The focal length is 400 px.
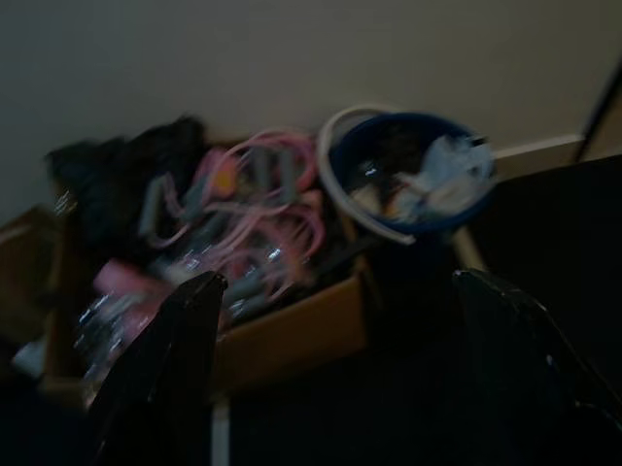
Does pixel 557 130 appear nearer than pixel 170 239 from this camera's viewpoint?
No

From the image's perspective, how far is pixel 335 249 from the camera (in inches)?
26.61

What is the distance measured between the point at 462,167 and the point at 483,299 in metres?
0.725

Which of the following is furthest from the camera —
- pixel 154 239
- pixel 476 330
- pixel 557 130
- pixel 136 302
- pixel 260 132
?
pixel 557 130

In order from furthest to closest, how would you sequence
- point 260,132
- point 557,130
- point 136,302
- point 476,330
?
point 557,130
point 260,132
point 136,302
point 476,330

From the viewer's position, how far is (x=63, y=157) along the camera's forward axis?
73.7 centimetres

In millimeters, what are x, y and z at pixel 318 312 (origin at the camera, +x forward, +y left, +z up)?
(658, -8, -132)

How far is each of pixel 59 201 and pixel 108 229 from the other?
0.152 m

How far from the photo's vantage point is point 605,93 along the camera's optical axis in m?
0.930

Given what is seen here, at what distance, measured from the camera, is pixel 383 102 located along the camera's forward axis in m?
0.858

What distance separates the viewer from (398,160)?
81.8 cm

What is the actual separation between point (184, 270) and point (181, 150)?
0.812 ft

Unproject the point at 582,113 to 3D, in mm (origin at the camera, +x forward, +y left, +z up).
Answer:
(968, -659, 292)

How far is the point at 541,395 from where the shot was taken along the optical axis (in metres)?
0.073

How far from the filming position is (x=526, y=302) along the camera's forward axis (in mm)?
82

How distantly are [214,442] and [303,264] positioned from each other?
0.475 meters

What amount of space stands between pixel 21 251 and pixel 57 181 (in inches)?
8.23

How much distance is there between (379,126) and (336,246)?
30.6 centimetres

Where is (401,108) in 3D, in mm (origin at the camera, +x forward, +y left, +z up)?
(876, -195, 274)

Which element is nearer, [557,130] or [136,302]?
[136,302]

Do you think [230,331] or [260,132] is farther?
[260,132]

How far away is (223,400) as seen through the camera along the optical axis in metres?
0.886

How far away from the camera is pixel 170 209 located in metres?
0.702
